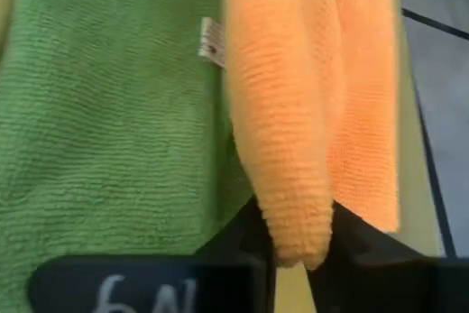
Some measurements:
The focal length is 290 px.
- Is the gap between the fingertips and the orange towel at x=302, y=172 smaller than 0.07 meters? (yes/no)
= yes
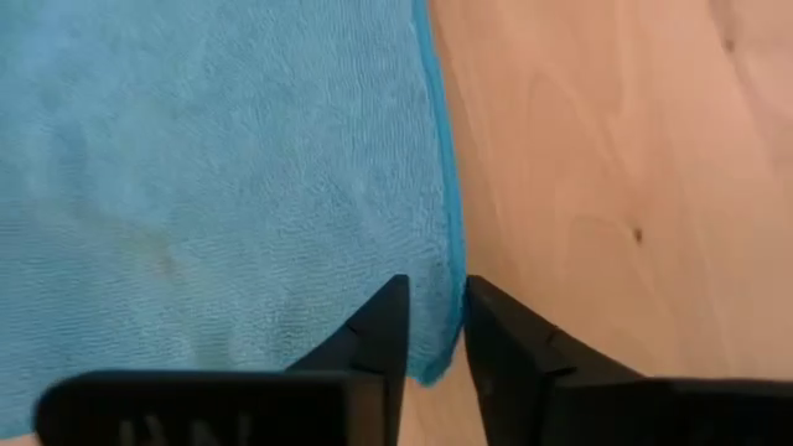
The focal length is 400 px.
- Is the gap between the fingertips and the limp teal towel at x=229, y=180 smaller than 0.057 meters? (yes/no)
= no
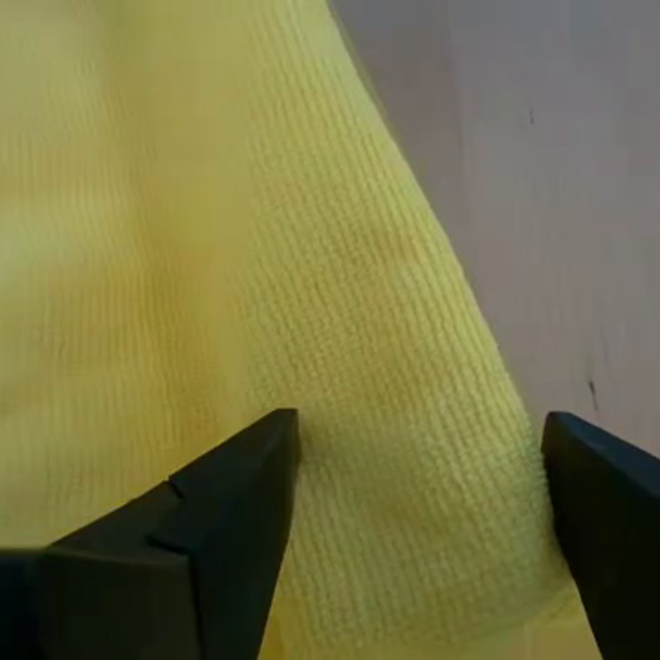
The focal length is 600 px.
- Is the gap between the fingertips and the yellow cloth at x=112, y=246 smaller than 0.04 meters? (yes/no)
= no
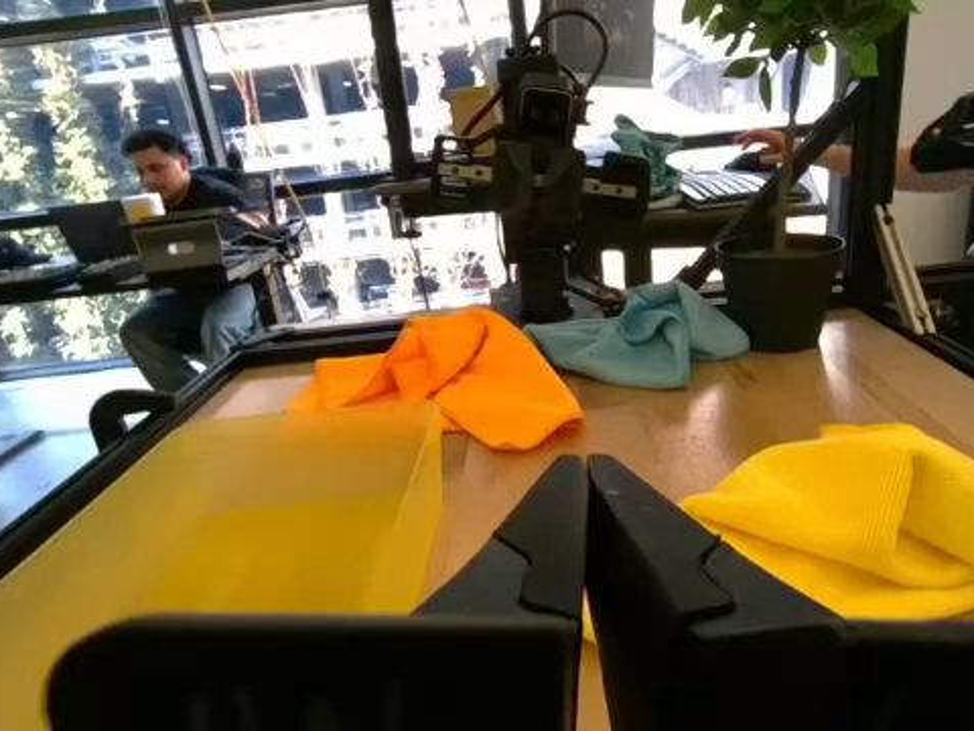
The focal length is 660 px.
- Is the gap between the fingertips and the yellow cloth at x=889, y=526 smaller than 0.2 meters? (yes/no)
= no
